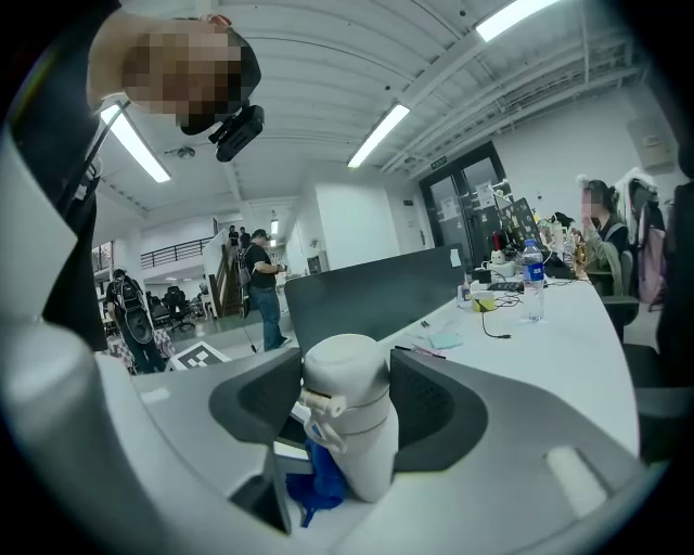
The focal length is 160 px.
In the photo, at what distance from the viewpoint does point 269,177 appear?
2.614 metres

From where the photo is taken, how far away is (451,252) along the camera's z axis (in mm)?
661

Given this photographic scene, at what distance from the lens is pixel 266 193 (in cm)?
307.6

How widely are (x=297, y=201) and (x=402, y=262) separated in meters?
3.532

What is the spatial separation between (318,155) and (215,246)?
4519 mm

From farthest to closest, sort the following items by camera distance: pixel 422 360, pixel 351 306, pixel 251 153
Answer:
pixel 251 153 > pixel 351 306 > pixel 422 360

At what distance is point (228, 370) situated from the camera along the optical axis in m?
0.063

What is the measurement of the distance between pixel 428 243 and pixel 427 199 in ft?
3.491

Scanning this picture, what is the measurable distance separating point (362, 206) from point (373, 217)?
0.276m

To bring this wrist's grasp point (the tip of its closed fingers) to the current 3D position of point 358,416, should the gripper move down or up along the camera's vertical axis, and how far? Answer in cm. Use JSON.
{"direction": "down", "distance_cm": 5.1}

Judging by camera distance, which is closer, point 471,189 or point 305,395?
point 305,395

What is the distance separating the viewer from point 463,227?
294.9cm

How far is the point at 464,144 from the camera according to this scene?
2107 mm

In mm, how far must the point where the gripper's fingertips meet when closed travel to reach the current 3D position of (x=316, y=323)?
299

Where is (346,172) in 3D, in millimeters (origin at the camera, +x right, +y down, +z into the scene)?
(-27, -1780, 2702)

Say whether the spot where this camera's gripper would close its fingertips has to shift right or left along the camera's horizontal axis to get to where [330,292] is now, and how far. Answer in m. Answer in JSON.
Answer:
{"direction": "left", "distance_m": 0.038}

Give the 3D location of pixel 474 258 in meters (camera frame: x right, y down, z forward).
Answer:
(2.579, -0.267, 2.867)

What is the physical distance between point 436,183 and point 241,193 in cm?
423.0

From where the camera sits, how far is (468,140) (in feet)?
6.511

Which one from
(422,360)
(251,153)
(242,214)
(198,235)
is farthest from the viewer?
(198,235)

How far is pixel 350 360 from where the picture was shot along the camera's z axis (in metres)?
0.101

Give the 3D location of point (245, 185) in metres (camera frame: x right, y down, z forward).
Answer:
(-1.942, -1.629, 2.619)

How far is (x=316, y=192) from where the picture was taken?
2449 millimetres

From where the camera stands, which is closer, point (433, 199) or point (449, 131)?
point (449, 131)

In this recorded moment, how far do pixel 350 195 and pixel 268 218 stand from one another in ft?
8.868

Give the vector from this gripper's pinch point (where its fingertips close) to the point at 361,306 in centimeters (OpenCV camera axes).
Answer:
(4.5, 4.3, 34.1)

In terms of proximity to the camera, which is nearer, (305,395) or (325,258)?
(305,395)
